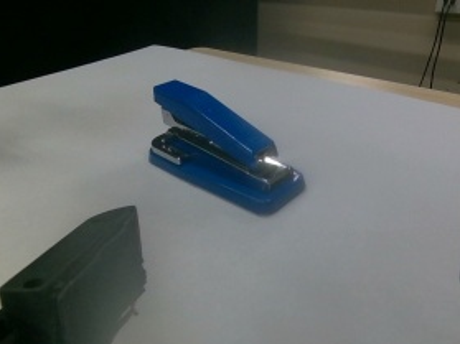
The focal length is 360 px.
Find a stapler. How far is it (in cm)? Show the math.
Pixel: (211, 150)
Edge pixels: (203, 189), (239, 116)
Size in the image = sqrt((239 - 203)**2 + (189 - 116)**2) = 81 px
True size ~ 5.8 cm
Distance = focal length * true size / size in the image = 360 * 5.8 / 81 = 25.8 cm
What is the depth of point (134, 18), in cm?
101.2
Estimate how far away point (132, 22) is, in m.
1.01
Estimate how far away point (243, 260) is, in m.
0.21
